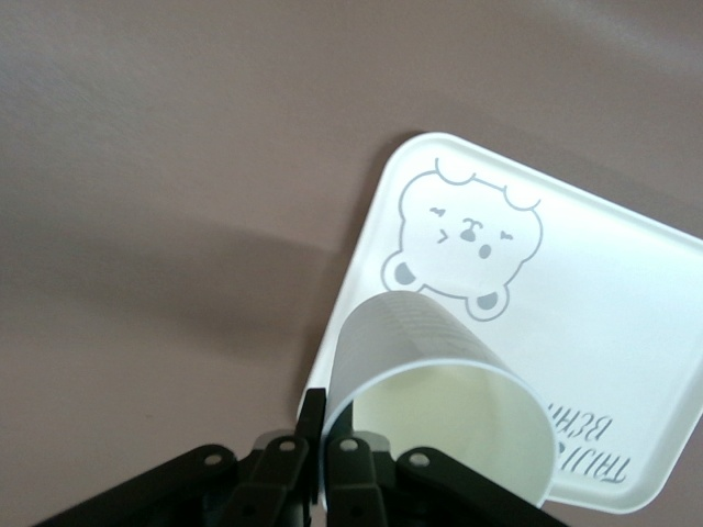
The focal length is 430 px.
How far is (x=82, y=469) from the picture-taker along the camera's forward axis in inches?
10.66

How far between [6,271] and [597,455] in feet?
1.401

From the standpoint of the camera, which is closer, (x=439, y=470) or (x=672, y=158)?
(x=439, y=470)

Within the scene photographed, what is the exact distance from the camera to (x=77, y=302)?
0.810ft

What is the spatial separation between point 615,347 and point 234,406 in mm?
278

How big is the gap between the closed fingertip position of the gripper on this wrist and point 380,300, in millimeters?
61

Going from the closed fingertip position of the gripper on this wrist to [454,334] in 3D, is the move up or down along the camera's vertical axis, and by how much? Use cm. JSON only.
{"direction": "up", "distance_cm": 4.0}

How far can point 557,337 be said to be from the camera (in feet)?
0.998

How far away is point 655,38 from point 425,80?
15.4 cm

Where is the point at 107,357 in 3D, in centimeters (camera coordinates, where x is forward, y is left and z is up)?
(25.7, 15.1, -5.4)

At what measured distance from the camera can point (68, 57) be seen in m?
0.219

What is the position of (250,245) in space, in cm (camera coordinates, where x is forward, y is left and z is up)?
(25.6, 6.3, 1.4)

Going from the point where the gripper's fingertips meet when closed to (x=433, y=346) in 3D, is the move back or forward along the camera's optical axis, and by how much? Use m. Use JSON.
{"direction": "back", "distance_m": 0.034}

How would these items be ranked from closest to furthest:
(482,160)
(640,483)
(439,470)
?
(439,470)
(482,160)
(640,483)

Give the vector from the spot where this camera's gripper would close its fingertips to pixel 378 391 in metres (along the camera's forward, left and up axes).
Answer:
(0.044, -0.022, 0.002)

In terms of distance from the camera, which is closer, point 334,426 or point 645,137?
point 334,426

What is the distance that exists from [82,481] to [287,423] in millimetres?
135

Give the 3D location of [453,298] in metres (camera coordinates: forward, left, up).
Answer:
(0.282, -0.065, -0.020)

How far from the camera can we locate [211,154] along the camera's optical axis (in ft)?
0.791

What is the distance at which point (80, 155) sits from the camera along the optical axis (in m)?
0.230

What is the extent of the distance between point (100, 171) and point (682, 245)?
15.11 inches

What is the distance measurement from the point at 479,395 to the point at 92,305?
8.69 inches

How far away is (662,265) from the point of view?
0.304 meters

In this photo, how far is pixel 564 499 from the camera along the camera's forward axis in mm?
329

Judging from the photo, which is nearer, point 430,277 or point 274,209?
point 274,209

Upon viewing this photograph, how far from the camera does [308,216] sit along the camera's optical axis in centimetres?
25.8

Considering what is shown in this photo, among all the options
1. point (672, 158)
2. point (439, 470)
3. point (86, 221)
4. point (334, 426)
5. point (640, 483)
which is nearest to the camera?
point (439, 470)
